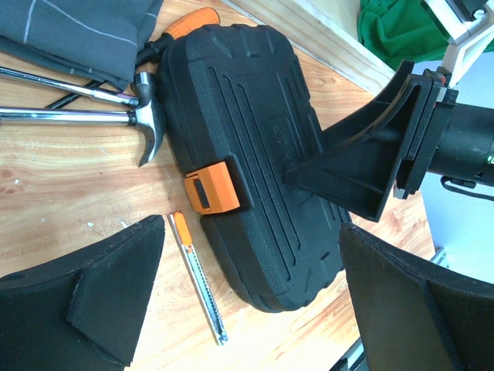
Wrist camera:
1. how far ahead along the gripper direction is the orange clasp @ (212, 189)
59 millimetres
2. Current distance from fingertips to the orange handle @ (189, 23)?
210 millimetres
3. how far forward must the claw go to be level with the steel-headed hammer @ (147, 124)
105 millimetres
4. Which side of the fingers is the steel-headed hammer @ (147, 124) on, and how far over?
83 millimetres left
